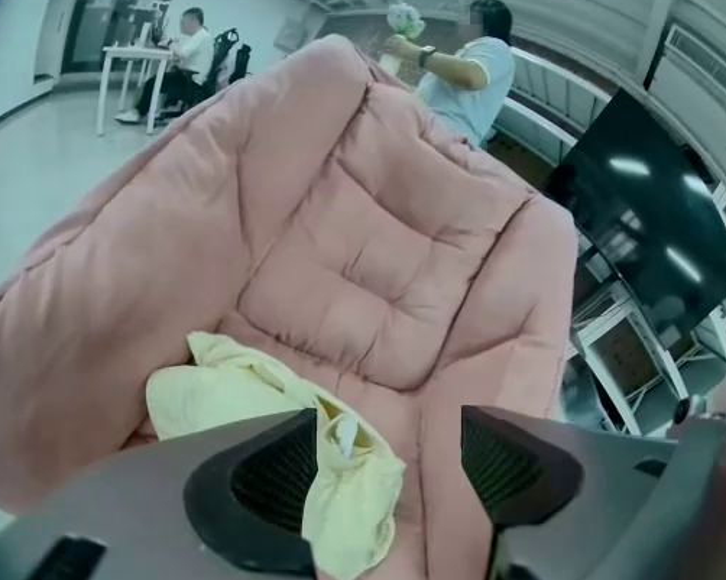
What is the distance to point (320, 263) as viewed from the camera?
1.141 feet

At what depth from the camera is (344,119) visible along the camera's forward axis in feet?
1.019

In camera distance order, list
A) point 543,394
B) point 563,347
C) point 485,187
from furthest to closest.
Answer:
1. point 485,187
2. point 563,347
3. point 543,394

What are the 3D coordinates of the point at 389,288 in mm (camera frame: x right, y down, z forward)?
(46, -3, 375)

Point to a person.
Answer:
[469,64]

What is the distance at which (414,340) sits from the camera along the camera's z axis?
36.0cm

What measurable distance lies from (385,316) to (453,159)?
0.293 meters

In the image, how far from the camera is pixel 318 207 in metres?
0.337

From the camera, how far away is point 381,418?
0.317 meters

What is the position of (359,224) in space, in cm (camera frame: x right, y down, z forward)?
(-0.7, -10.7, 35.5)

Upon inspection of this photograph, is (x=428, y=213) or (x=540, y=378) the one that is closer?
(x=540, y=378)

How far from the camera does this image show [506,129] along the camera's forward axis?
4.631 ft

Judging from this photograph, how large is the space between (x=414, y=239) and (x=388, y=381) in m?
0.256

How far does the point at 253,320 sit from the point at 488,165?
1.563ft

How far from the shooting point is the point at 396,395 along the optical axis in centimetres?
35.1

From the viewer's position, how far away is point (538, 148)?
124.3cm

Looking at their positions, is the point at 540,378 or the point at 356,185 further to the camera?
the point at 356,185

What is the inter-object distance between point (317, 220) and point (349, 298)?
136mm

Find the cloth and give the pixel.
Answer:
(252, 397)
